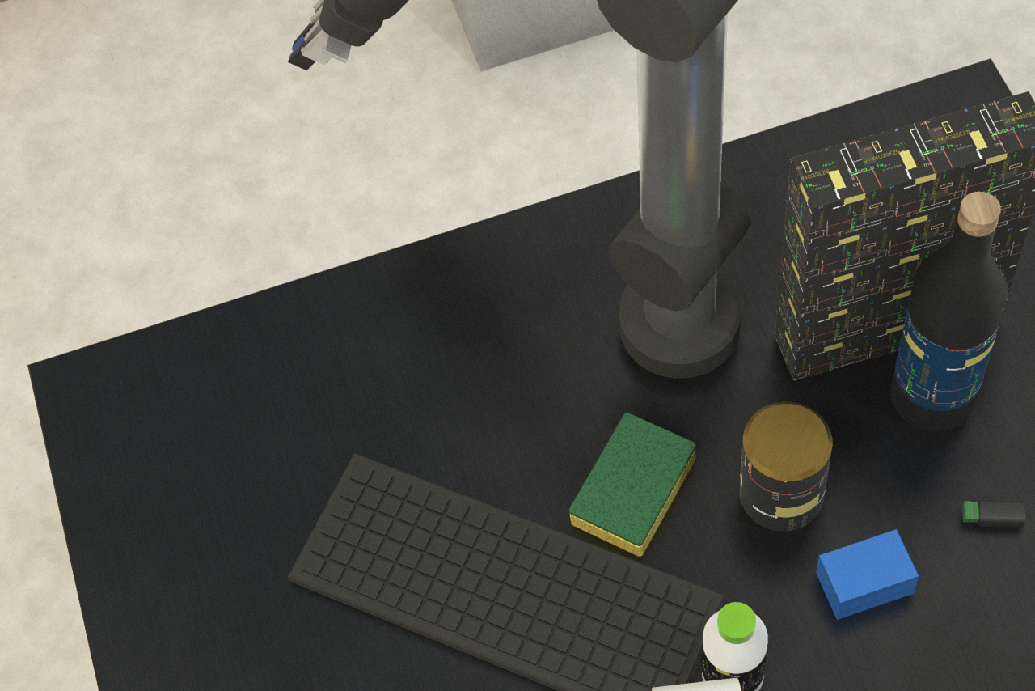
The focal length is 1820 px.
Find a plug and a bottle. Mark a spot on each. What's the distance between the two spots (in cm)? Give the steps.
Plug: pixel (994, 513), depth ~ 156.5 cm
Bottle: pixel (951, 323), depth ~ 146.6 cm
Offset in the image plane ~ 17.3 cm
Depth offset = 156.5 - 146.6 = 9.9 cm
Total distance = sqrt(offset in the image plane**2 + depth offset**2) = sqrt(17.3**2 + 9.9**2) = 19.9 cm
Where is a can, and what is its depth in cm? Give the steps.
Pixel: (784, 465)
Opposite edges: (741, 459), (827, 473)
Size in pixels = sqrt((827 - 741)**2 + (473 - 459)**2) = 87 px
Real size ~ 7.1 cm
Depth = focal length * real size / size in pixels = 1820 * 7.1 / 87 = 148.5 cm
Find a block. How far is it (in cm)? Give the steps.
Pixel: (867, 574)
Opposite edges: (823, 589), (910, 559)
Size in pixels = sqrt((910 - 823)**2 + (589 - 559)**2) = 92 px
Real size ~ 7.7 cm
Depth = focal length * real size / size in pixels = 1820 * 7.7 / 92 = 152.3 cm
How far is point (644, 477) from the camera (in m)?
1.594
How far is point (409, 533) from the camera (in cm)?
160.1
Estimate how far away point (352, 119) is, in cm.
291.6
